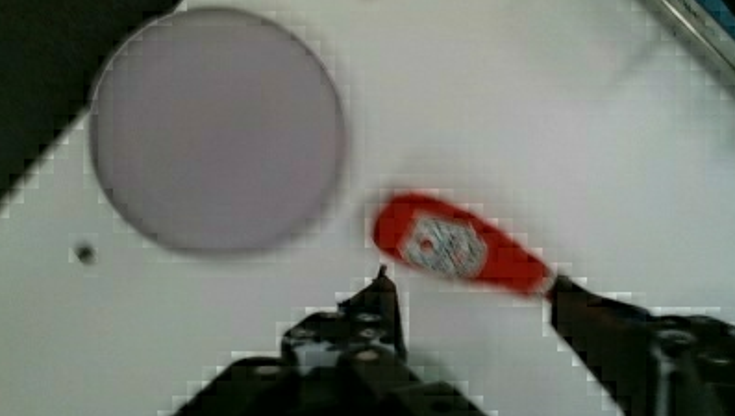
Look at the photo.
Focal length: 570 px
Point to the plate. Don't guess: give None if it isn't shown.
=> <217, 128>
